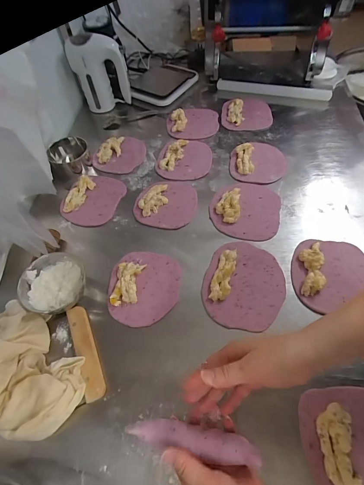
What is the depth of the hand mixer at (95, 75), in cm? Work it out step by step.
Edges: (83, 31), (111, 110)
Real size ~ 22.3 cm
Apparent size = sqrt((111 - 83)**2 + (110 - 31)**2) = 84 px
Focal length ~ 280 px
Depth = focal length * real size / apparent size = 280 * 22.3 / 84 = 74.3 cm
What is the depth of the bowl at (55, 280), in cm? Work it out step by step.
Edges: (18, 283), (85, 283)
Real size ~ 11.8 cm
Apparent size = 85 - 18 = 67 px
Depth = focal length * real size / apparent size = 280 * 11.8 / 67 = 49.3 cm
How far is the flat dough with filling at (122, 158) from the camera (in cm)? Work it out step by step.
Edges: (92, 156), (145, 156)
Real size ~ 13.4 cm
Apparent size = 145 - 92 = 53 px
Depth = focal length * real size / apparent size = 280 * 13.4 / 53 = 70.8 cm
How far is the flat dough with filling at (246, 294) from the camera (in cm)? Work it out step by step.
Edges: (243, 241), (243, 331)
Real size ~ 15.8 cm
Apparent size = 331 - 241 = 90 px
Depth = focal length * real size / apparent size = 280 * 15.8 / 90 = 49.2 cm
